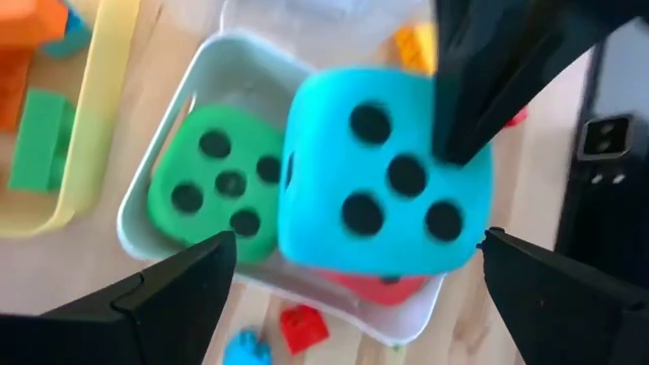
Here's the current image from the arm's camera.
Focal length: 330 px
### The red die near 370,287 vs. the teal die near 380,172: which is farther from the gripper fingertips?
red die

### Of the green dotted die near 218,193 and the bin near 136,219, which is closer to the fingertips on the gripper?
green dotted die

